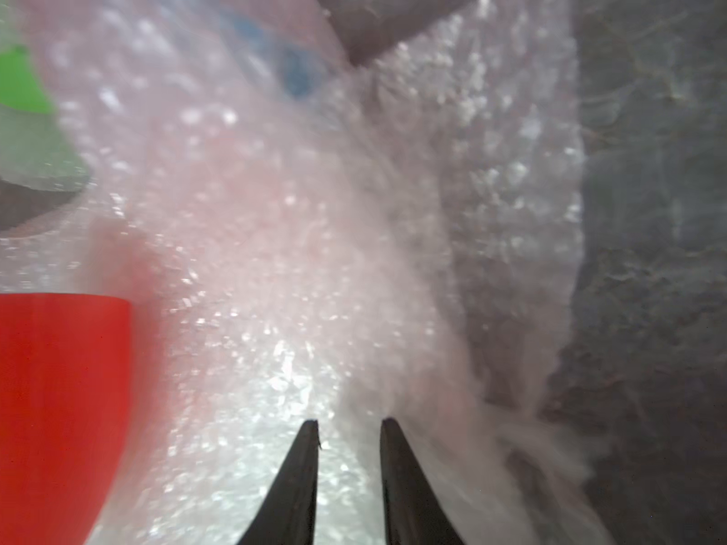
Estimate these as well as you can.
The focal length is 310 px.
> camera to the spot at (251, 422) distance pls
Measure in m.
Looks like 0.118 m.
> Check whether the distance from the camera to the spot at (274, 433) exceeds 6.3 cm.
Yes.
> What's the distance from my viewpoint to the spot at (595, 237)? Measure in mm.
Approximately 111 mm.
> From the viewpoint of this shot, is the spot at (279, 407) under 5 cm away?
No.
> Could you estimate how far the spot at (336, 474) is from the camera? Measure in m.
Depth: 0.106 m.
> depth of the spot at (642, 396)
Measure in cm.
10.3 cm or so.
